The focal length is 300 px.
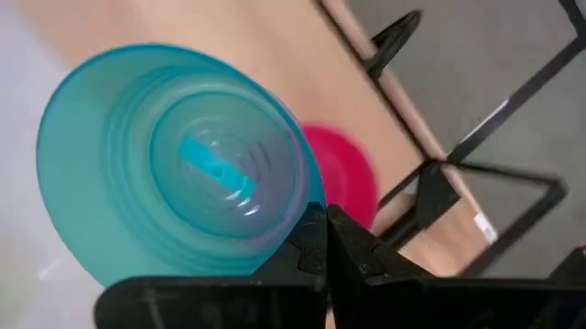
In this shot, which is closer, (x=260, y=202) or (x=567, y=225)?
(x=260, y=202)

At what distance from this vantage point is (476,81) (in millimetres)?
1256

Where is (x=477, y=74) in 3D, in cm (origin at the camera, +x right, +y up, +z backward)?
(78.0, 39.3, -125.4)

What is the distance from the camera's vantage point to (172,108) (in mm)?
127

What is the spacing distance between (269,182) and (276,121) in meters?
0.03

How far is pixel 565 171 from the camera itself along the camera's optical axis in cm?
139.5

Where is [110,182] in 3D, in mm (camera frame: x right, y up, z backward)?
(-80, -7, -127)

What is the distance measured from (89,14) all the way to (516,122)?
1589 millimetres

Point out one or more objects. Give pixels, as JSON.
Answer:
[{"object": "red bowl", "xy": [346, 179]}]

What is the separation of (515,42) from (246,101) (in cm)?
159.6

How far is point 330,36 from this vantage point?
0.879ft

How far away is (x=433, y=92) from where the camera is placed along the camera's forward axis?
122.8 centimetres

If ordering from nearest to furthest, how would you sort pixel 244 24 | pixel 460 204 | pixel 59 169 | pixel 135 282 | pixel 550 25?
1. pixel 135 282
2. pixel 59 169
3. pixel 244 24
4. pixel 460 204
5. pixel 550 25

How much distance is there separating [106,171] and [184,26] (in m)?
0.17

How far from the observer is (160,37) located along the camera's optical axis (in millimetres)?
240

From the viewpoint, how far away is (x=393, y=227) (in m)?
0.34

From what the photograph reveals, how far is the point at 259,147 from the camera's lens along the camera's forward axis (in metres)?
0.13

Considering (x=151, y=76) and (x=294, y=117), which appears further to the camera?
(x=294, y=117)
